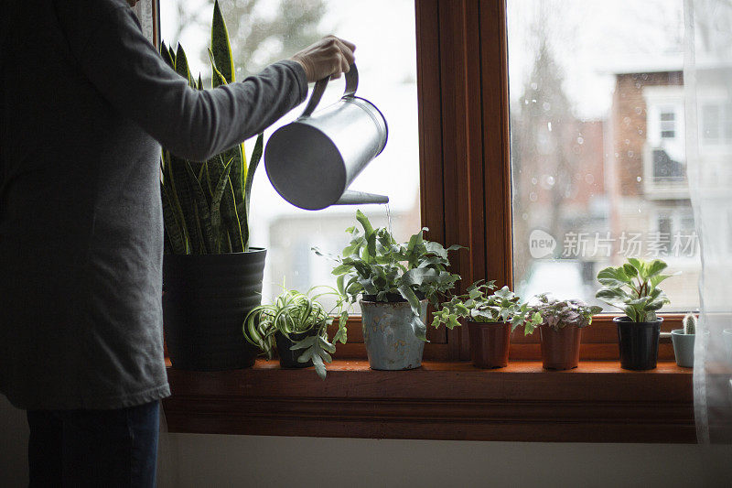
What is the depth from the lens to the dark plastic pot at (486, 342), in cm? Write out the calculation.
Edges: (488, 322), (488, 369)
Actual size across the view ≈ 10.1 cm
Size in pixels = 369 − 322 = 47 px
Focal length ≈ 620 px
Distance from the camera = focal length × actual size / size in pixels = 620 × 10.1 / 47 = 133.2 cm
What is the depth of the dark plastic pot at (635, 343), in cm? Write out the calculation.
Edges: (629, 317), (629, 370)
Actual size across the view ≈ 11.0 cm
Size in pixels = 370 − 317 = 53 px
Distance from the camera = focal length × actual size / size in pixels = 620 × 11.0 / 53 = 128.7 cm
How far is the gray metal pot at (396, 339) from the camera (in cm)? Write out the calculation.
Edges: (393, 302), (393, 371)
Actual size across the view ≈ 14.7 cm
Size in pixels = 371 − 302 = 69 px
Distance from the camera = focal length × actual size / size in pixels = 620 × 14.7 / 69 = 132.1 cm
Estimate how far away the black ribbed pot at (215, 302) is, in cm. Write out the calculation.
Edges: (213, 254), (213, 371)
Actual size across the view ≈ 25.6 cm
Size in pixels = 371 − 254 = 117 px
Distance from the camera = focal length × actual size / size in pixels = 620 × 25.6 / 117 = 135.7 cm
